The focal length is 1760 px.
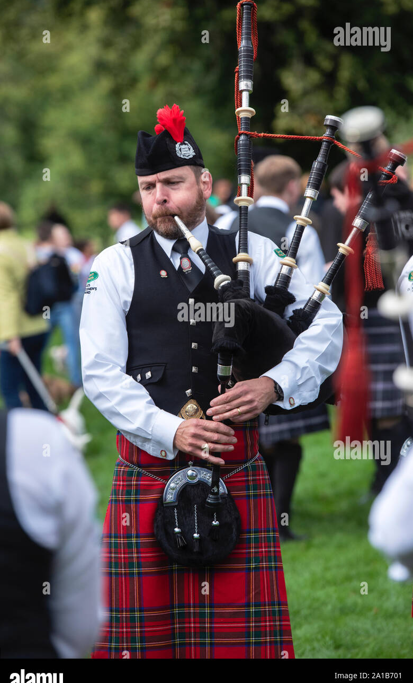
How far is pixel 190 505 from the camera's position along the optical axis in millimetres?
5028

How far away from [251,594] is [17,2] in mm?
21481

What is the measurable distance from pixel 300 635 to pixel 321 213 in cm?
523

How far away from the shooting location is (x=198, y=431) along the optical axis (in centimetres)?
485

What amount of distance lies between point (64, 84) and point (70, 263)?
2951cm

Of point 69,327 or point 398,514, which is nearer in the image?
point 398,514

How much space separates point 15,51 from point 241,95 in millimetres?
25085

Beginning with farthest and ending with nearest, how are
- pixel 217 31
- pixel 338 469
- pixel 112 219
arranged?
pixel 217 31 > pixel 112 219 > pixel 338 469

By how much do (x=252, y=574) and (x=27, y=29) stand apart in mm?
22303

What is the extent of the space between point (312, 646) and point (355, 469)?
219 inches

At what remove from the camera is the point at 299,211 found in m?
11.8

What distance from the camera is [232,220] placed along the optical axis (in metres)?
9.55

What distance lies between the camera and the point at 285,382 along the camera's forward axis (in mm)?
5051

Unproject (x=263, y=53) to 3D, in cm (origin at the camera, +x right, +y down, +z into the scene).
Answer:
(72, -362, 2213)

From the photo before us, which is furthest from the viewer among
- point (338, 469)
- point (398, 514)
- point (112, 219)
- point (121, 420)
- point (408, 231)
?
point (112, 219)

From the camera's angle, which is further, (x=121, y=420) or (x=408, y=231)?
(x=408, y=231)

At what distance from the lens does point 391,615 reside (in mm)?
7753

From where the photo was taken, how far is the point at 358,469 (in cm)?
1263

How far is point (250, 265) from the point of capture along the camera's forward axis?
5285 mm

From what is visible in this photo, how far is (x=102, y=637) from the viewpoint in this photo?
5.06 metres

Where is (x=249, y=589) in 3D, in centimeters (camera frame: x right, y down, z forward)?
(12, 71, 506)

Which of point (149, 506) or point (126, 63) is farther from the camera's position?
point (126, 63)

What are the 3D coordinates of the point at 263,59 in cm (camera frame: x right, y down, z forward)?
(73, -355, 2221)
